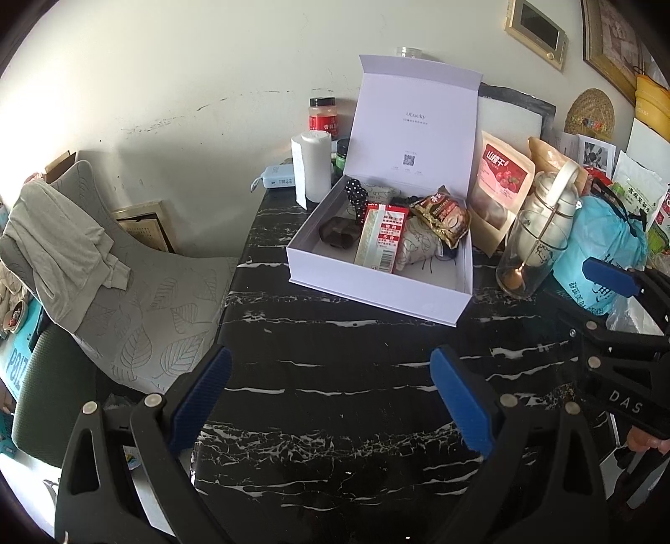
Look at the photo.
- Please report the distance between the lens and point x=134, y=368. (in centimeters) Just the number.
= 55.4
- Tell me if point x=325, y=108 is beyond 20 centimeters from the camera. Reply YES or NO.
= YES
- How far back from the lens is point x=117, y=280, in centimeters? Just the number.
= 58.7
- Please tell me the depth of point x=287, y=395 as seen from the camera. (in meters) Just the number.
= 0.262
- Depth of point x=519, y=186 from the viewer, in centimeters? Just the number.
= 28.2
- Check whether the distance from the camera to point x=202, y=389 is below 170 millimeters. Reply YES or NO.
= YES
